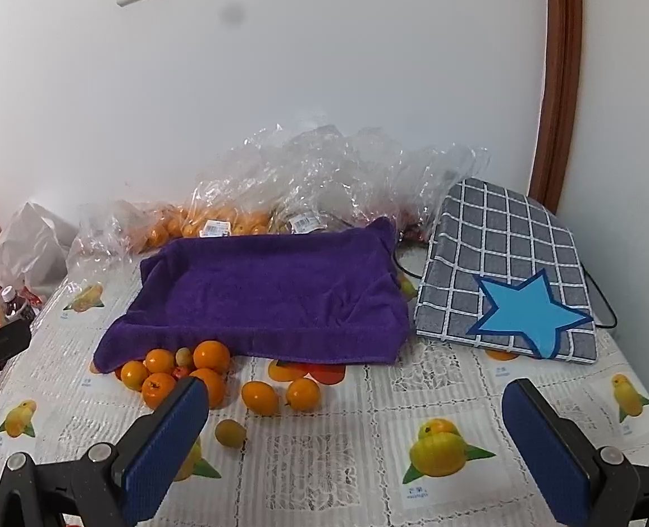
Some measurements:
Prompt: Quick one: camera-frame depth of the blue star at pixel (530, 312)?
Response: 36.9 cm.

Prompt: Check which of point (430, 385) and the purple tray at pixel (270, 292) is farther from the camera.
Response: The purple tray at pixel (270, 292).

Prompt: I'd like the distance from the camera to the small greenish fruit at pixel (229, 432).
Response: 27.4 cm.

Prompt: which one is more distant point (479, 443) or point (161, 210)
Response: Point (161, 210).

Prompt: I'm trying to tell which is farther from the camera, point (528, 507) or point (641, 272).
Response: Point (641, 272).

